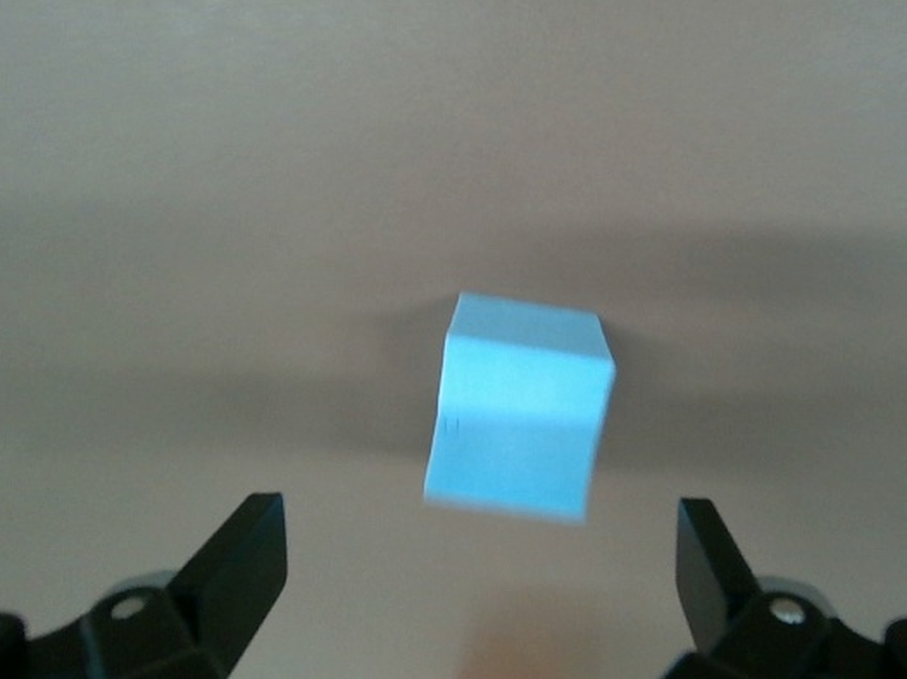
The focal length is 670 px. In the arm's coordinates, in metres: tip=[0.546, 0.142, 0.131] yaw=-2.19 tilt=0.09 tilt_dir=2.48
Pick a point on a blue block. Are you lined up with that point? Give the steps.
Blue block: pixel (530, 369)
Where the gripper would land: (499, 396)
Error right in the image ≈ 0.011 m
Error up in the image ≈ 0.009 m
Image right, in the arm's axes = (cos(yaw), sin(yaw)) = (cos(-2.19), sin(-2.19)) = (-0.580, -0.814)
Image up, in the arm's axes = (-sin(yaw), cos(yaw)) = (0.814, -0.580)
Move = error right × image right + error up × image up = 0.011 × (-0.580, -0.814) + 0.009 × (0.814, -0.580) = (0.001, -0.014) m
Goal = tip + move = (0.546, 0.142) + (0.001, -0.014) = (0.547, 0.128) m
Distance to move = √(0.001² + (-0.014)²) = 0.014 m
Lined up (within 0.02 m)? 0.014 < 0.02, so yes
